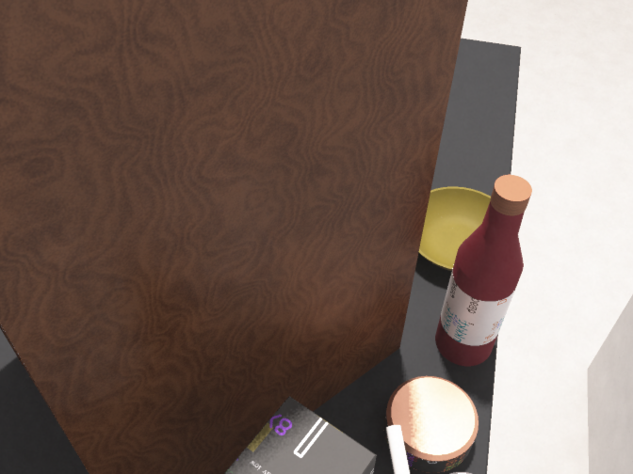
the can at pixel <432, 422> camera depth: 0.644 metres
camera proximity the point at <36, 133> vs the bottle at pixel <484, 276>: The point at <36, 133>
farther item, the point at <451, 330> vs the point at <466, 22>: The point at <466, 22>
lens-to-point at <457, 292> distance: 0.651 metres
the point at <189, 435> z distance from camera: 0.550 metres
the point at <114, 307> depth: 0.393 metres
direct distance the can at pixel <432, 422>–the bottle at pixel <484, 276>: 0.144 metres
